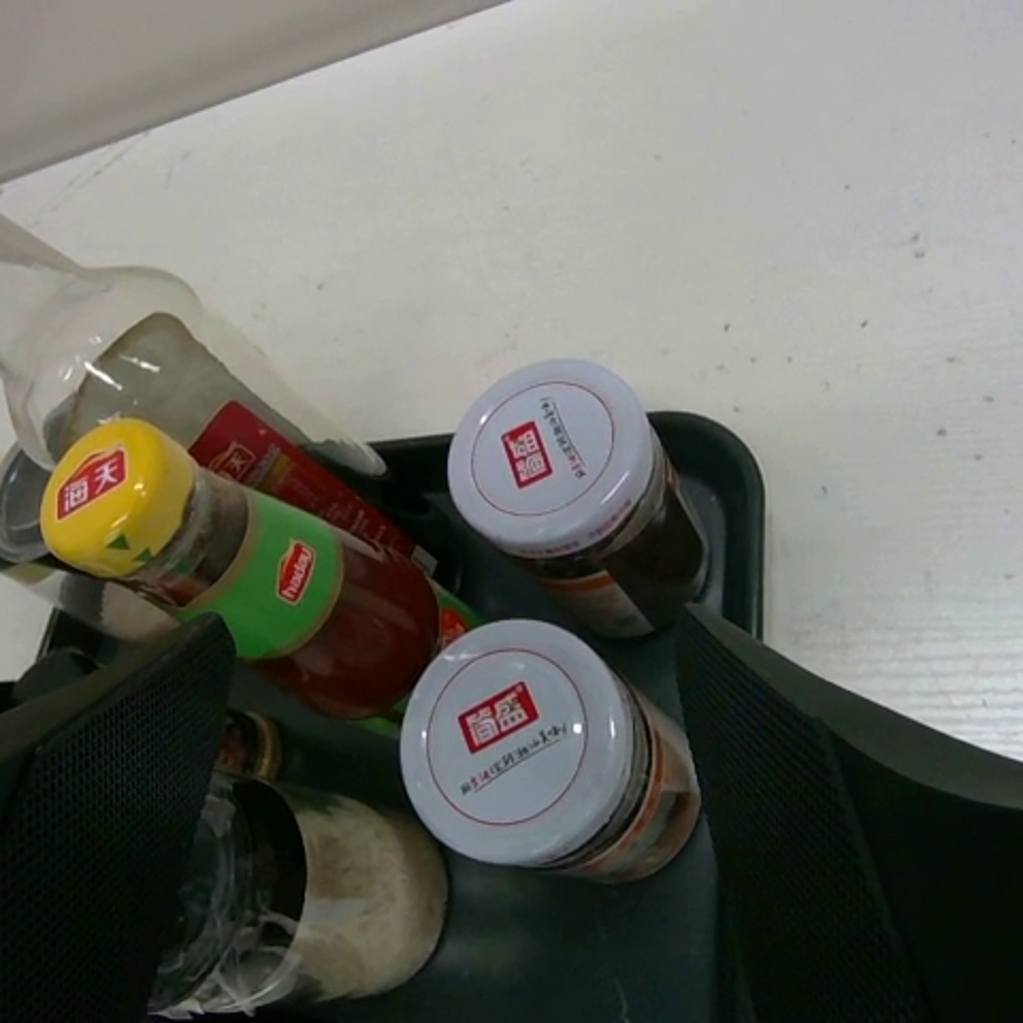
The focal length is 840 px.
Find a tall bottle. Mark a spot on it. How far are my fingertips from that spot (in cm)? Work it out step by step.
Where the fingertips would meet: at (450, 627), depth ≈ 14.9 cm
Tall bottle: at (88, 346), depth ≈ 20.8 cm
Forward = object depth - fingertip depth = 20.8 - 14.9 = 5.9 cm
Right of the fingertips ≈ -9.2 cm
Down from the fingertips ≈ -6.2 cm
Total distance = sqrt(forward^2 + right^2 + down^2) = sqrt(5.9^2 + (-9.2)^2 + (-6.2)^2) = 12.6 cm
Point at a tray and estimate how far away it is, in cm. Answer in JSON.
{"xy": [540, 947], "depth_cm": 27.6}
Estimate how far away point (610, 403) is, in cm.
24.1
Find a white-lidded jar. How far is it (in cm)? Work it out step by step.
Pixel: (540, 761)
Edge pixels: (534, 865), (573, 636)
Span in pixels = sqrt((573 - 534)^2 + (865 - 636)^2) = 232 px
Real span ≈ 5.6 cm
Distance = focal length * real span / span in pixels = 840 * 5.6 / 232 = 20.3 cm
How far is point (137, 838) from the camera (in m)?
0.107
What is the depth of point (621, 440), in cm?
23.5
